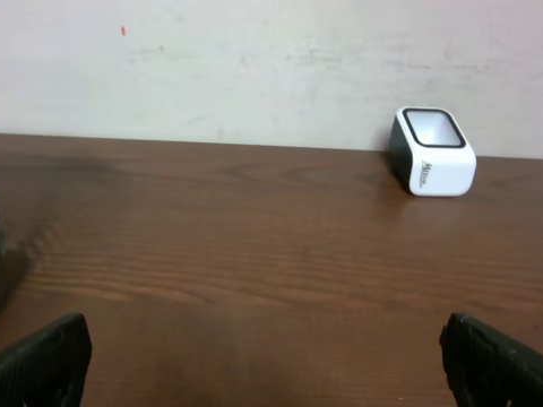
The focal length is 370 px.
What's the straight distance from the pale wall at (236, 57) over to the surface at (441, 374) (centimeters)? Digits only.
Answer:
47.1
What's the straight distance from the surface at (459, 259) over to the surface at (113, 104) (centimeters)? Digits only.
Answer:
52.9
What's the straight distance from the surface at (198, 161) over to the surface at (206, 70) (centimeters)? Digits only.
Answer:
13.9
What's the straight distance from the surface at (348, 49) over to the surface at (214, 98) (centimeters)? Digits only.
Answer:
21.6
How far away does the pale wall at (236, 57) sit from the point where this was shot (centimeters)? Digits only.
Answer:
54.2
The surface at (214, 98) or the surface at (459, 259): which one is farther away from the camera?
Answer:
surface at (214, 98)
How far is the surface at (113, 104) from me, looking through this camera (centimeters)? Digits only.
Answer:
57.4
Looking at this photo, is the surface at (441, 374) or the surface at (348, 49) farther from where the picture was taken?
Answer:
surface at (348, 49)
